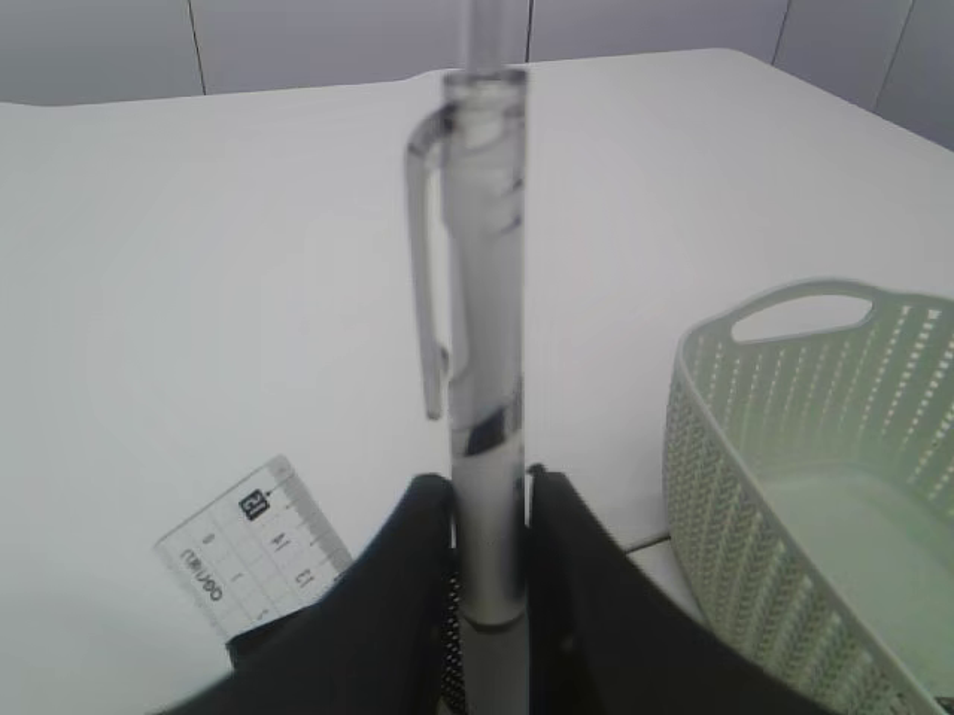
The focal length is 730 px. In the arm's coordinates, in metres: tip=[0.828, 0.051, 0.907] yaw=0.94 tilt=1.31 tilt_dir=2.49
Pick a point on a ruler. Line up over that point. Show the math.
Ruler: pixel (257, 554)
Where the gripper would land: (492, 526)
Error right in the image ≈ -0.044 m
Error up in the image ≈ 0.015 m, ignoring height (the point only appears below the landing spot because of the viewpoint)
Image right, in the arm's axes = (cos(yaw), sin(yaw)) = (cos(0.94), sin(0.94)) = (0.590, 0.808)
Image up, in the arm's axes = (-sin(yaw), cos(yaw)) = (-0.808, 0.590)
Move = error right × image right + error up × image up = -0.044 × (0.590, 0.808) + 0.015 × (-0.808, 0.590) = (-0.038, -0.027) m
New position = tip + move = (0.828, 0.051) + (-0.038, -0.027) = (0.790, 0.024) m
Distance to move = √((-0.038)² + (-0.027)²) = 0.047 m
Lined up to begin with (within 0.02 m)? 0.047 ≥ 0.02, so no
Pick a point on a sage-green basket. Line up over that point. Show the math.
Sage-green basket: pixel (810, 469)
Where the gripper would land: (492, 526)
Error right in the image ≈ 0.163 m
Error up in the image ≈ 0.163 m
Image right, in the arm's axes = (cos(yaw), sin(yaw)) = (cos(0.94), sin(0.94)) = (0.590, 0.808)
Image up, in the arm's axes = (-sin(yaw), cos(yaw)) = (-0.808, 0.590)
Move = error right × image right + error up × image up = 0.163 × (0.590, 0.808) + 0.163 × (-0.808, 0.590) = (-0.036, 0.228) m
New position = tip + move = (0.828, 0.051) + (-0.036, 0.228) = (0.792, 0.279) m
Distance to move = √((-0.036)² + 0.228²) = 0.231 m
Lined up to begin with (within 0.02 m)? 0.231 ≥ 0.02, so no
